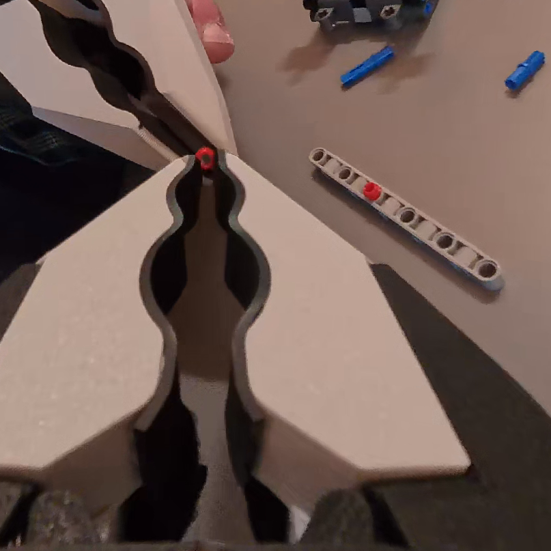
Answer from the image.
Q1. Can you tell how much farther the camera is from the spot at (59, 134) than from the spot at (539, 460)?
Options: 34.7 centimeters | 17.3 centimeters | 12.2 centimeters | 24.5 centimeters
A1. 17.3 centimeters

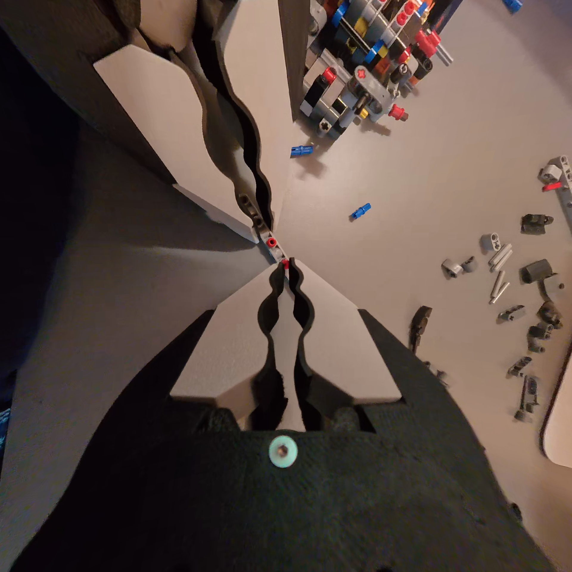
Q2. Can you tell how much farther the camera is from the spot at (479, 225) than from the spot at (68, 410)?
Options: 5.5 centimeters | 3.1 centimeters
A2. 5.5 centimeters

